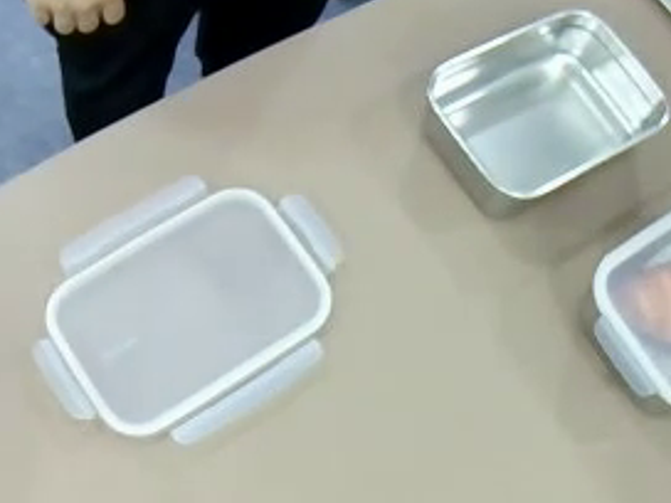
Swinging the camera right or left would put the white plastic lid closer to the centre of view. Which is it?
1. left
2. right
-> 1.
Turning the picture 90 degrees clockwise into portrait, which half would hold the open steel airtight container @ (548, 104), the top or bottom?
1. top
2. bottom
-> 2.
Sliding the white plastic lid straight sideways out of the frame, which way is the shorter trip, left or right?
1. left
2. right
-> 1.
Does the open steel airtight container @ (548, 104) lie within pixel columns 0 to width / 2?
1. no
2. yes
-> 1.
